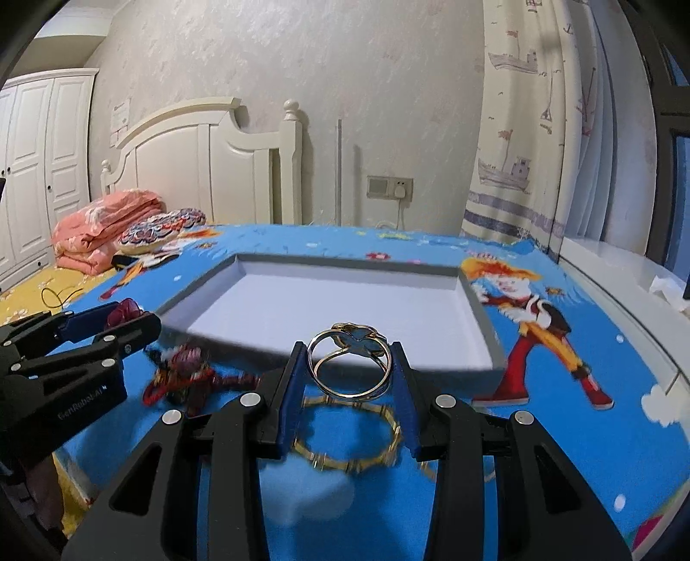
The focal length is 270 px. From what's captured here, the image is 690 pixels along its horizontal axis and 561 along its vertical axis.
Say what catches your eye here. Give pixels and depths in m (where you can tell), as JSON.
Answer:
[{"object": "gold link bracelet", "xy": [349, 444]}, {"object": "dark clover charm", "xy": [352, 367], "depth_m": 0.161}, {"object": "white sill", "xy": [616, 268]}, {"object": "blue cloth", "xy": [560, 431]}]

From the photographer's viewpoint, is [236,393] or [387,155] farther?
[387,155]

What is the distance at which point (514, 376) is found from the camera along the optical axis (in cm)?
18.0

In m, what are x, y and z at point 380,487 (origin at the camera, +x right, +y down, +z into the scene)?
(0.018, 0.108, 0.112)

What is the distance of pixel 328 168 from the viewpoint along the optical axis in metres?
0.98

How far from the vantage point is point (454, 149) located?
84.9cm

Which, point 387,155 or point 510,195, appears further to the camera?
point 387,155

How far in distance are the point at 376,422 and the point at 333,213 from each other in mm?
978

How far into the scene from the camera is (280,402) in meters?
0.07

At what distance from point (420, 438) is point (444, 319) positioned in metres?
0.21

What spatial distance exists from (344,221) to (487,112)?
2.237ft

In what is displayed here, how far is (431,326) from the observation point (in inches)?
9.64

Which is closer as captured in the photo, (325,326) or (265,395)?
(265,395)

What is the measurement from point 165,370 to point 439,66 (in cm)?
116.0

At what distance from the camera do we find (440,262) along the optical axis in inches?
16.00

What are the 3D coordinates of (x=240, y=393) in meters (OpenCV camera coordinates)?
(-0.077, 0.078, 0.170)

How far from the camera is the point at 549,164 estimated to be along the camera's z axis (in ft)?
1.29

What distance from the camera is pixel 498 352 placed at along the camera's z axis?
6.53 inches
